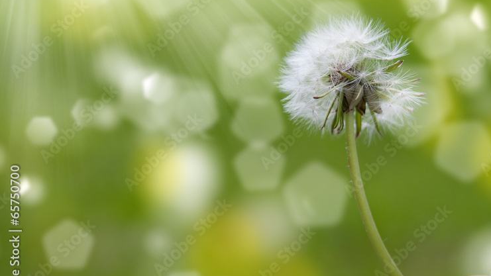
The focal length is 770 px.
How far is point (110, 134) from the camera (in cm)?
29.4
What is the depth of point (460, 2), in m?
0.305
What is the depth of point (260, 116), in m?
0.296
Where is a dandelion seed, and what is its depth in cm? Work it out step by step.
Position in the image: (348, 78)
Opposite edges: (283, 70), (421, 94)
Span in the image = sqrt((421 - 283)^2 + (94 - 70)^2) = 140 px
Actual span: about 4.0 cm
Depth = focal length * actual span / span in the image = 770 * 4.0 / 140 = 22.0 cm
